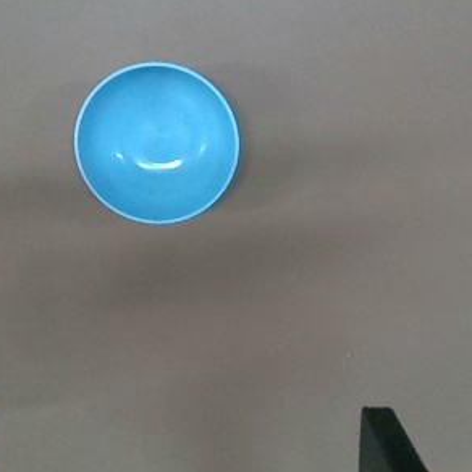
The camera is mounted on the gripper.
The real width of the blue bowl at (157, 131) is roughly 5.3 in.
